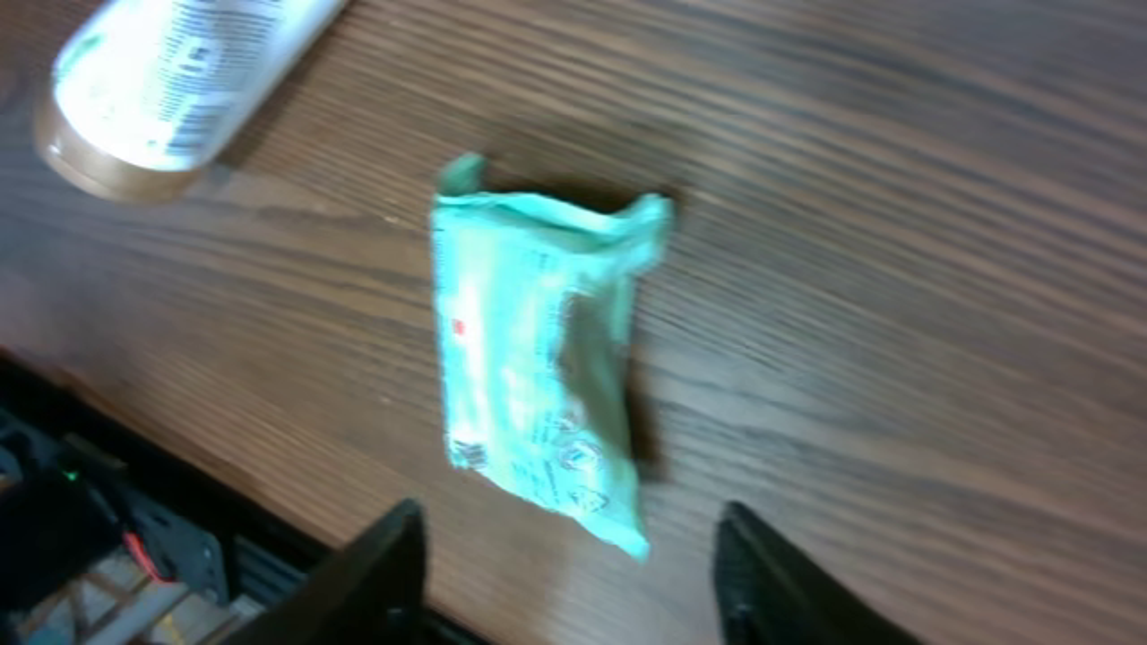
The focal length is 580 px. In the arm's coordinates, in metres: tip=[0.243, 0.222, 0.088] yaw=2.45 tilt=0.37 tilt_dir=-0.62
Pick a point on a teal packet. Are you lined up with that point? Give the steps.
Teal packet: at (540, 260)
Going straight down, the gripper lands at: (686, 304)
Gap right in the picture ≈ -0.034 m
Gap up in the picture ≈ 0.020 m
Picture right, in the arm's axes = (cos(yaw), sin(yaw)) = (cos(2.45), sin(2.45)) = (-0.770, 0.638)
Picture up, in the arm's axes = (-sin(yaw), cos(yaw)) = (-0.638, -0.770)
Move = gap right · picture right + gap up · picture up = -0.034 · (-0.770, 0.638) + 0.020 · (-0.638, -0.770) = (0.013, -0.037) m
New position = tip + move = (0.243, 0.222) + (0.013, -0.037) = (0.256, 0.185) m
Distance to move = √(0.013² + (-0.037)²) = 0.039 m
Lined up (within 0.02 m)? 0.039 ≥ 0.02, so no
